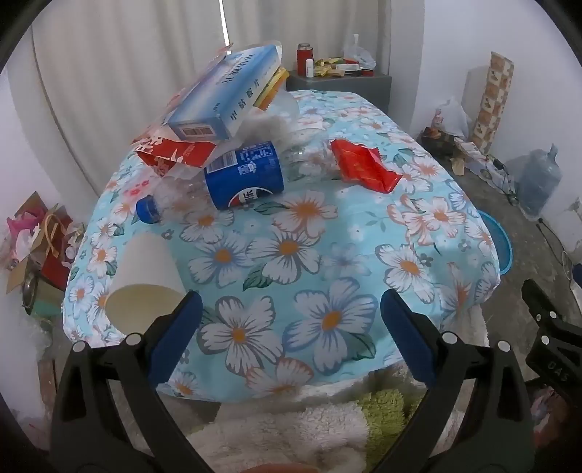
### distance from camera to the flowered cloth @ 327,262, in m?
I'd say 0.204 m.

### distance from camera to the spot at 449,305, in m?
I'd say 0.162 m.

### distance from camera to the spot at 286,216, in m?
I'd say 0.243 m.

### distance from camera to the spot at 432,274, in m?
I'd say 0.184 m.

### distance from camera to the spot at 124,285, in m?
I'd say 0.115 m.

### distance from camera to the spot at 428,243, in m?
I'd say 0.208 m.

